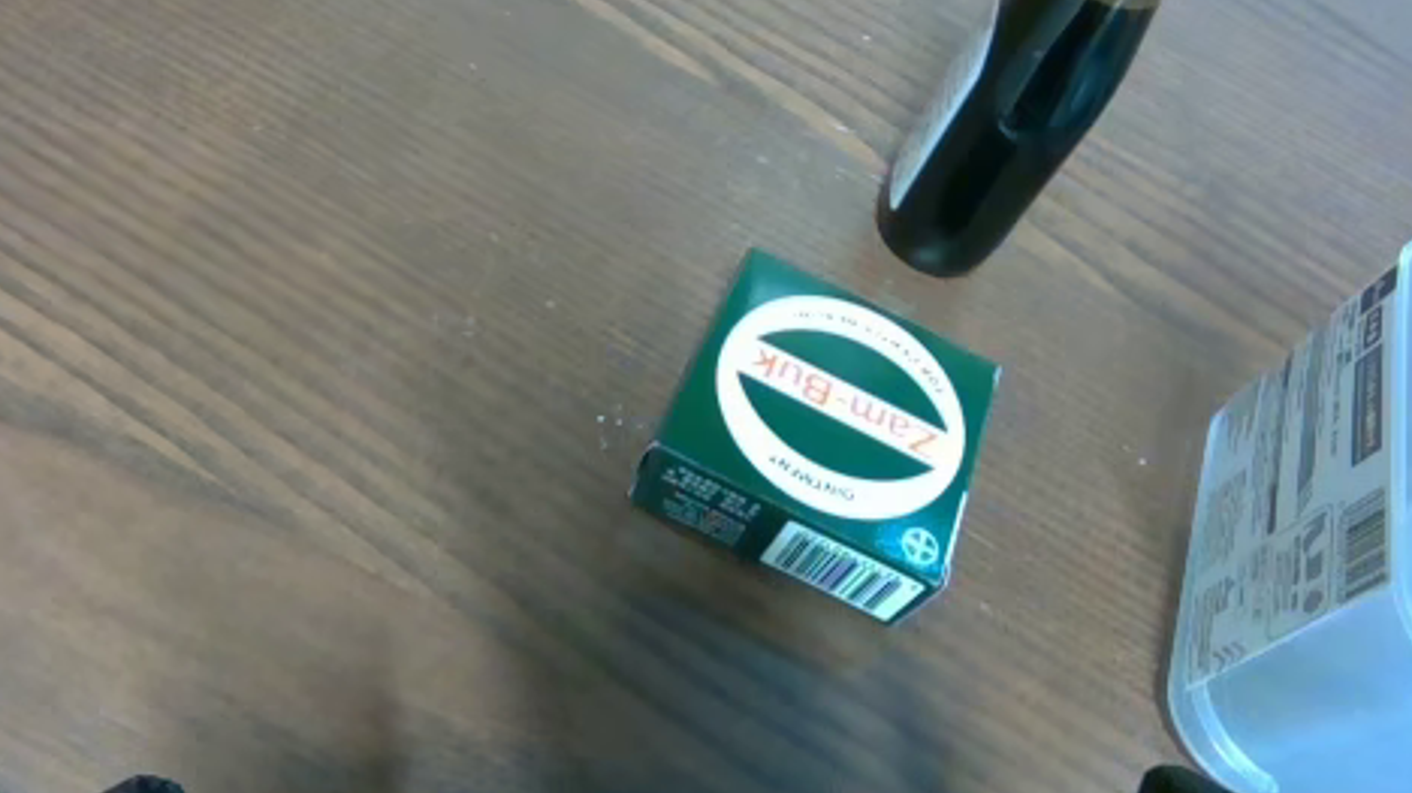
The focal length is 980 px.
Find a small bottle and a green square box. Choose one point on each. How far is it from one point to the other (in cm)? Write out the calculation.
Small bottle: pixel (1036, 73), depth ≈ 21.6 cm
Green square box: pixel (816, 450), depth ≈ 20.0 cm
Offset across the image ≈ 9.9 cm
Depth offset = 21.6 - 20.0 = 1.6 cm
Straight-line distance = √(offset across the image² + depth offset²) = √(9.9² + 1.6²) = 10.0 cm
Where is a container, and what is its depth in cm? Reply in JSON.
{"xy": [1386, 631], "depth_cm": 15.6}
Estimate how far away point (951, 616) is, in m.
0.218
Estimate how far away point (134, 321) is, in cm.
20.8
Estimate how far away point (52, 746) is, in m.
0.166
